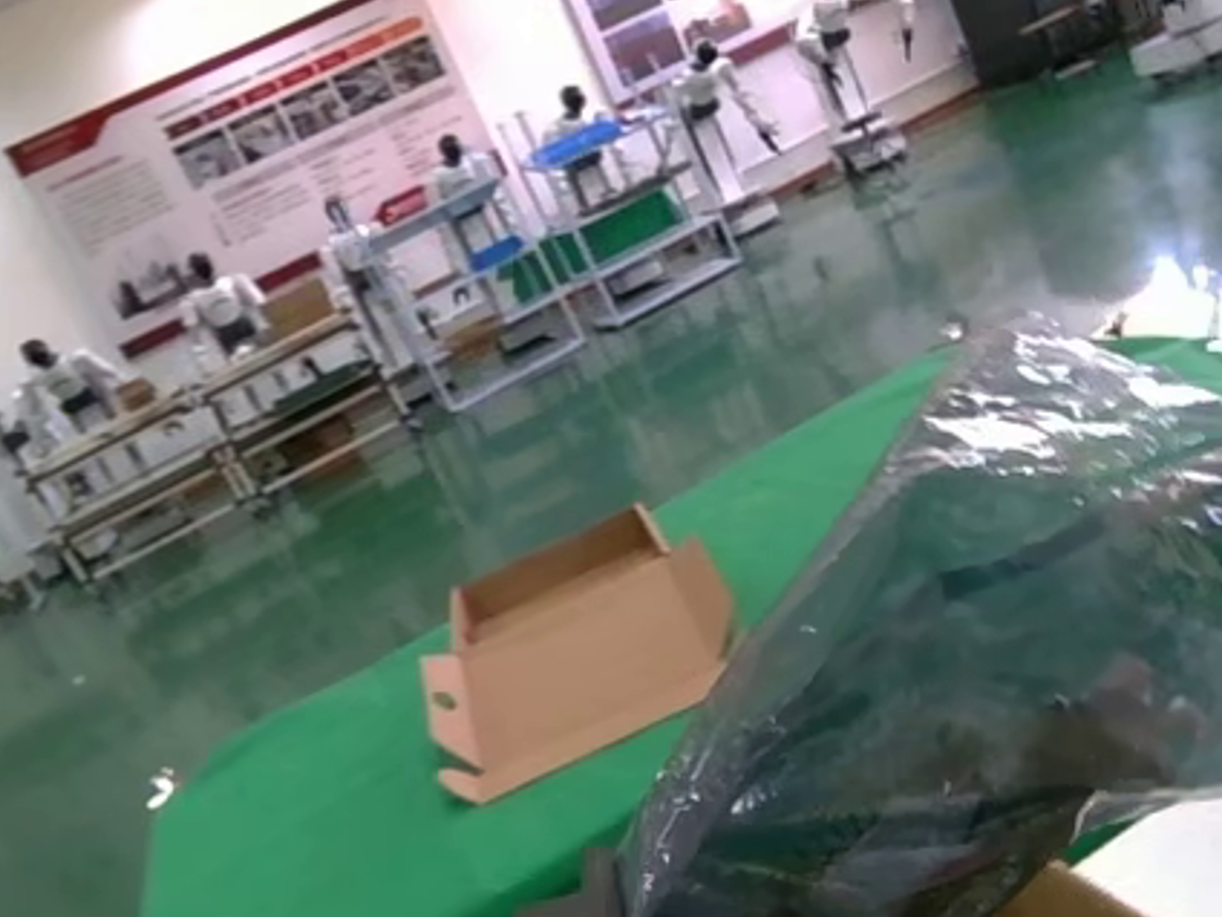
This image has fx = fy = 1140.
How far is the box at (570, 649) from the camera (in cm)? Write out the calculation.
Real size: about 29.5 cm
Edge pixels: (427, 717), (719, 580)
Size in the image = sqrt((719 - 427)^2 + (717 - 580)^2) = 323 px
Distance from the camera = focal length * real size / size in the image = 1140 * 29.5 / 323 = 104.1 cm
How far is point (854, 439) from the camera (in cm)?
134.5
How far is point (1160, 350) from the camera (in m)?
1.175
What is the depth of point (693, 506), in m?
1.380
